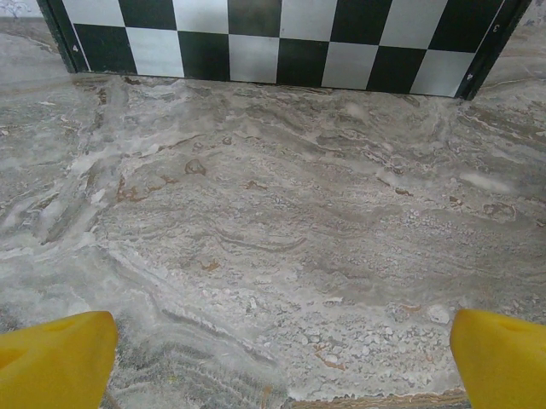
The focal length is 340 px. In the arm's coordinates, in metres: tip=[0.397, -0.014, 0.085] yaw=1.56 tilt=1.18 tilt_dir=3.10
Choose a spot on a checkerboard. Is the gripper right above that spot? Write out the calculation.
Checkerboard: pixel (387, 46)
Spot straight below the gripper: (271, 390)
Offset right in the image ~ 0.086 m
Offset up in the image ~ 0.236 m
Image right, in the arm's axes = (cos(yaw), sin(yaw)) = (cos(1.56), sin(1.56)) = (0.011, 1.000)
Image up, in the arm's axes = (-sin(yaw), cos(yaw)) = (-1.000, 0.011)
Move = offset right * image right + offset up * image up = 0.086 * (0.011, 1.000) + 0.236 * (-1.000, 0.011) = (-0.235, 0.089) m
New position = tip + move = (0.397, -0.014) + (-0.235, 0.089) = (0.162, 0.075) m
Distance to move = sqrt((-0.235)**2 + 0.089**2) = 0.251 m
Lined up (within 0.02 m)? 0.251 >= 0.02, so no
